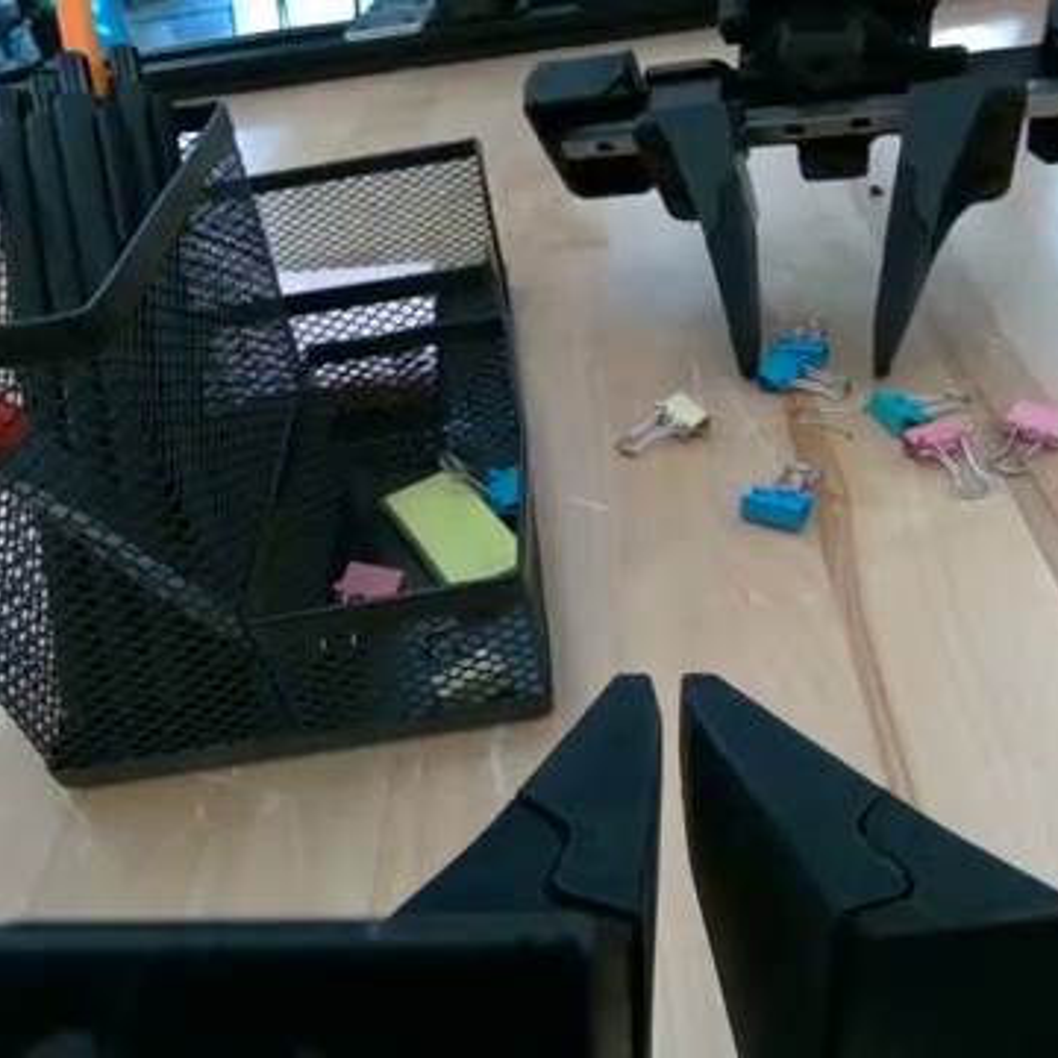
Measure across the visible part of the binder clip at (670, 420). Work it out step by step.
Actual span: about 2.3 cm
Endpoints: (623, 436), (704, 409)
Span in pixels = sqrt((704 - 623)^2 + (436 - 409)^2) = 85 px
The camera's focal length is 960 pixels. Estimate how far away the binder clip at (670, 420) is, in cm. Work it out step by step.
Depth = focal length * actual span / span in pixels = 960 * 2.3 / 85 = 26.0 cm
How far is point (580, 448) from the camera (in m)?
0.261
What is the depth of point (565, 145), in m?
0.313
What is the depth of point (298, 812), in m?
0.182
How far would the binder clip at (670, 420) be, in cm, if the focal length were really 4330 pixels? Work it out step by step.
Depth = focal length * actual span / span in pixels = 4330 * 2.3 / 85 = 117.2 cm
